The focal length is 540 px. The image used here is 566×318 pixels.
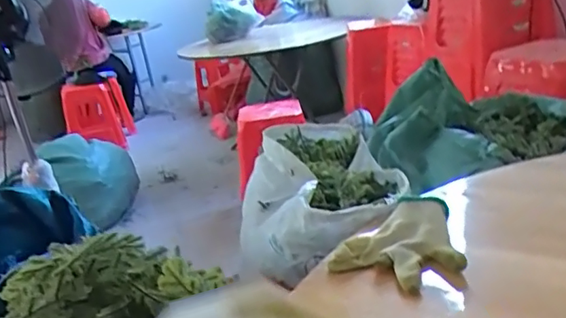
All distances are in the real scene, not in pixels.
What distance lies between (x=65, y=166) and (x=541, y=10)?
2.028 meters

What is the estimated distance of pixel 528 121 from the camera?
1305mm

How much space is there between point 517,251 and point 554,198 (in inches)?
6.26

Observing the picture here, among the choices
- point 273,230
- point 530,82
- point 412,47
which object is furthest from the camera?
point 412,47

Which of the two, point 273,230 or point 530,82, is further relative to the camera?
point 530,82

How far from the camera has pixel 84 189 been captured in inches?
101.34

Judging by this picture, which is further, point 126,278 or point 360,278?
point 360,278

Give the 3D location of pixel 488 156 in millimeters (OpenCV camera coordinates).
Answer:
(387, -4, 1006)

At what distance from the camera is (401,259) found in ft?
1.943

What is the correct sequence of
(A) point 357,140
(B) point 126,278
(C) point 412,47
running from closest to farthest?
(B) point 126,278 < (A) point 357,140 < (C) point 412,47

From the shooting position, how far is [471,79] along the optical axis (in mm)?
1932

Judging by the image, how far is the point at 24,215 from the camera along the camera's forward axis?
105.9 cm

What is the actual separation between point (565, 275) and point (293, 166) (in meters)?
0.479

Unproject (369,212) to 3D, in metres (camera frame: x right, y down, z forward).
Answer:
(0.120, 0.074, 0.738)

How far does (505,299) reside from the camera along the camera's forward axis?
528mm

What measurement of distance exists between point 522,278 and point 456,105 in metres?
0.826

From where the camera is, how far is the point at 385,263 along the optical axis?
60.2cm

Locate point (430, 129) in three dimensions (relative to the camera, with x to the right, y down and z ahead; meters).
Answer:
(0.318, -0.064, 1.155)

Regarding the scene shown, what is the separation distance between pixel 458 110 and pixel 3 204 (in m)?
1.023

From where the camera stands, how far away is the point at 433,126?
1.147 metres

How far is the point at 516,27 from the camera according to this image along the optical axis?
1836 mm

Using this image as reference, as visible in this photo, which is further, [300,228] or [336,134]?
[336,134]

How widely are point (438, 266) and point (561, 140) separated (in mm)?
740
